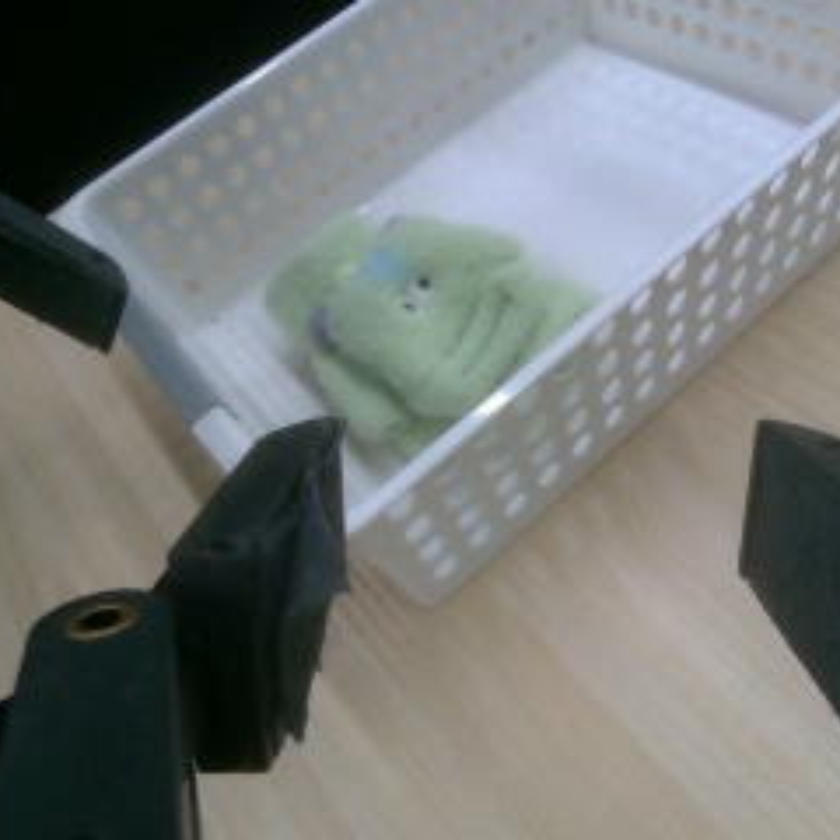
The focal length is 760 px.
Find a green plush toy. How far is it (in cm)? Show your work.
Position in the image: (418, 306)
Edges: (323, 384), (495, 236)
Apparent size = sqrt((495 - 323)^2 + (384 - 236)^2) = 227 px
Real size: about 8.4 cm
Depth = focal length * real size / apparent size = 760 * 8.4 / 227 = 28.1 cm
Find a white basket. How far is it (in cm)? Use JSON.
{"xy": [684, 134], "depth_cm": 34.6}
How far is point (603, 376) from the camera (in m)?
0.228
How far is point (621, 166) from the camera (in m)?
0.346
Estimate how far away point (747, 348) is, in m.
0.277
